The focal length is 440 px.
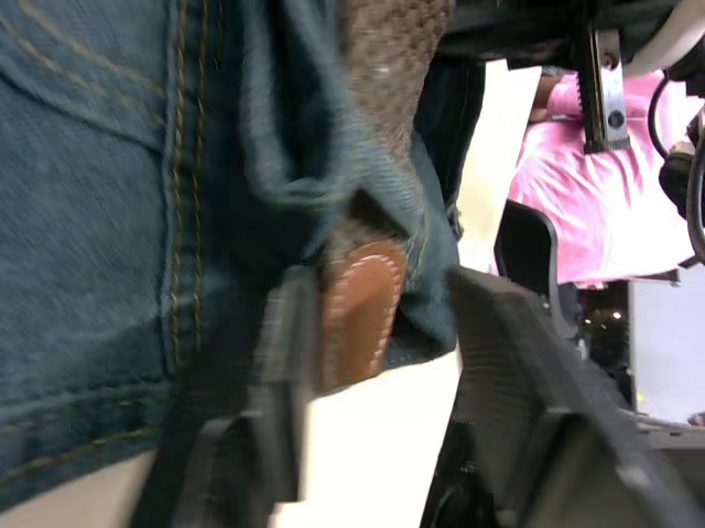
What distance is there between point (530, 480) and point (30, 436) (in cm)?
7.6

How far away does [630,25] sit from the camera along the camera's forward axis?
0.14m

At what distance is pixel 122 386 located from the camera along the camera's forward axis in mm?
78

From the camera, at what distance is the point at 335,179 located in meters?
0.08

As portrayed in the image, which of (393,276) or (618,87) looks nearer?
(393,276)

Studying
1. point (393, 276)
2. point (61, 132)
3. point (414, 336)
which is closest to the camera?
point (61, 132)

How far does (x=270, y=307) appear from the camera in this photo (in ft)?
0.23

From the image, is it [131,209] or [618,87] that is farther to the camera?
[618,87]

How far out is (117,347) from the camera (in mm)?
76

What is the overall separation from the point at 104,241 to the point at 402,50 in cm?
7.6

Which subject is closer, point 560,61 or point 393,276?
point 393,276

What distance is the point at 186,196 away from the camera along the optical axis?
86 millimetres

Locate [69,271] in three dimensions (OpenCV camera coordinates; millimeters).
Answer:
(-46, 1, 70)

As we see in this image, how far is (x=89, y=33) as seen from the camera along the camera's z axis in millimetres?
71

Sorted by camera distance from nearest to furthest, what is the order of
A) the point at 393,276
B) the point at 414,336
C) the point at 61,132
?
1. the point at 61,132
2. the point at 393,276
3. the point at 414,336

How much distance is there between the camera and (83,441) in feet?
0.24

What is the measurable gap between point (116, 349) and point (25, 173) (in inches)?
1.25

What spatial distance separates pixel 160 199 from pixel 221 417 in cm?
4.6

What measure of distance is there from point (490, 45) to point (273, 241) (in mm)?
117

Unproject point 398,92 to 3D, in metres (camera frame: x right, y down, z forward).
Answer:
(0.011, -0.040, 0.102)

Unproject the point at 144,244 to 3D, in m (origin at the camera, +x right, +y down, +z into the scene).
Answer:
(-0.038, -0.003, 0.080)

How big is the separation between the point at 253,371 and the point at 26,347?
3.5cm

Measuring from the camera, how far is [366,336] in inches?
4.18
